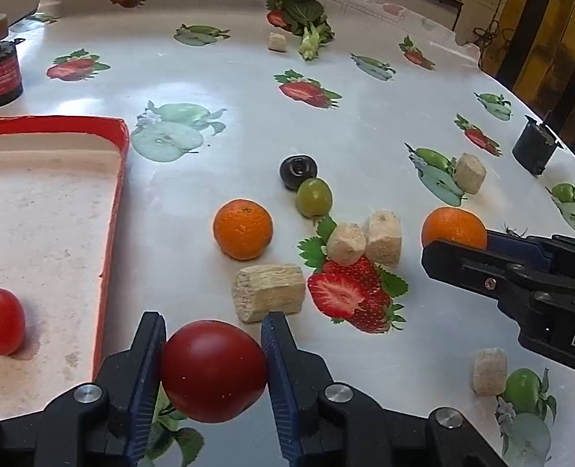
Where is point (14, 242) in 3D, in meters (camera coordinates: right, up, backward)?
(-0.165, -0.007, -0.184)

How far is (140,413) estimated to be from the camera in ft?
0.246

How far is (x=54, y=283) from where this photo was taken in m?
0.178

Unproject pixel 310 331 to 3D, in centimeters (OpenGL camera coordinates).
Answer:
(1.4, -5.5, -20.9)

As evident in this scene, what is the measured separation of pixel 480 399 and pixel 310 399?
0.190 meters

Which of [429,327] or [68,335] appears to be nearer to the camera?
[68,335]

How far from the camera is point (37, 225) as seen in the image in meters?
0.198

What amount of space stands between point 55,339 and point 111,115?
215mm

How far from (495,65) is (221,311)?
1.658 m

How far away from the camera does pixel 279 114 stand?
35.7cm

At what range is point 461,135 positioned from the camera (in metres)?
0.455

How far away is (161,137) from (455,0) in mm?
1442

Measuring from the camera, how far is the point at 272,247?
24.2 centimetres

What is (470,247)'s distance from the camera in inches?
6.10

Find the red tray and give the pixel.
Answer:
(108, 216)

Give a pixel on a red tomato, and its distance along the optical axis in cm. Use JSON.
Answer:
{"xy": [213, 371], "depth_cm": 9.8}

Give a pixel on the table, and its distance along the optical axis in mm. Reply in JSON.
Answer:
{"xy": [291, 119], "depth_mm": 354}

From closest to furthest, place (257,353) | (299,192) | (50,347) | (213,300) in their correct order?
(257,353)
(50,347)
(213,300)
(299,192)

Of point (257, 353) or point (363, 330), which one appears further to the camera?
point (363, 330)

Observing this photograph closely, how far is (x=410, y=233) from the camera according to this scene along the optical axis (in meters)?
0.290
